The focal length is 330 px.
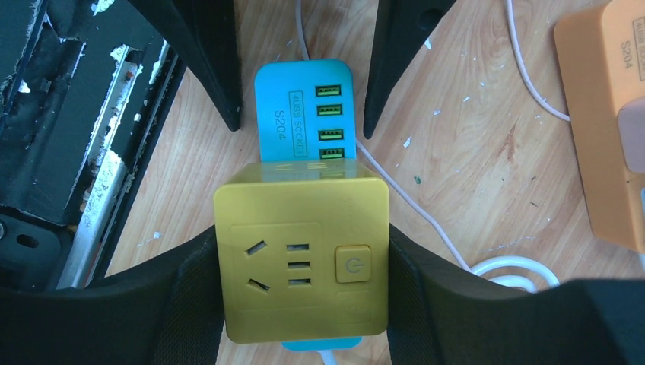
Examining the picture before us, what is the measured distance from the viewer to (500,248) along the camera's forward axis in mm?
227

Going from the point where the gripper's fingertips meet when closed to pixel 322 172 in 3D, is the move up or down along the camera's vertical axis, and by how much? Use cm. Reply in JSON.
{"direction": "up", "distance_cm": 2.2}

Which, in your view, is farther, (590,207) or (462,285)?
(590,207)

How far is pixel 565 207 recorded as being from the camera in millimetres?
228

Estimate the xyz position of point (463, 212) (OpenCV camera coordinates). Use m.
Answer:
(0.097, 0.021, 0.219)

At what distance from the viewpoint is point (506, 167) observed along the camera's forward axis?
0.713 feet

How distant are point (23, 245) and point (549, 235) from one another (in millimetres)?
335

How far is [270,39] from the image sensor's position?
0.18 meters

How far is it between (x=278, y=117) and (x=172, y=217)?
0.303 ft

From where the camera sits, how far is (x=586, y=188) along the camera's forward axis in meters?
0.22

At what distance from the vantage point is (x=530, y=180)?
0.22 m

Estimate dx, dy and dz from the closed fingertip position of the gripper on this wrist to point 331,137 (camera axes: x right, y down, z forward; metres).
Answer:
(0.012, -0.041, 0.015)

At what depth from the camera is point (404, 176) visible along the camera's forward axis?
20.9 centimetres

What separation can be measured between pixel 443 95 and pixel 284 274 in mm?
154

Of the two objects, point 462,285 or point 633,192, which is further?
point 633,192

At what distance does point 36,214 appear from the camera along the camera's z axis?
0.19 m

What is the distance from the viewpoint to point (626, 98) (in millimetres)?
182

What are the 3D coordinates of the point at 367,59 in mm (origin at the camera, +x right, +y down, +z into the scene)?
(29, -72, 194)

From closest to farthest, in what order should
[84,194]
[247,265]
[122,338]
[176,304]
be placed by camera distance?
[122,338] → [176,304] → [247,265] → [84,194]

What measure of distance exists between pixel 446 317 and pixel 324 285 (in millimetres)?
53

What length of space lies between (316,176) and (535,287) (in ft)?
0.68

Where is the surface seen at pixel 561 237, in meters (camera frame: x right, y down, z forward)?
(0.173, 0.041, 0.232)

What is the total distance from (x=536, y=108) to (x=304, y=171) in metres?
0.18

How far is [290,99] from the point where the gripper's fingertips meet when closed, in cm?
6.1

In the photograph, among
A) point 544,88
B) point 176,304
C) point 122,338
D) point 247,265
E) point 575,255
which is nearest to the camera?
point 122,338

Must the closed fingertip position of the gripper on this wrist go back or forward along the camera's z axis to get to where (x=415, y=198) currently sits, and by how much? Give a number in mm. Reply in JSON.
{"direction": "forward", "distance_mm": 64}
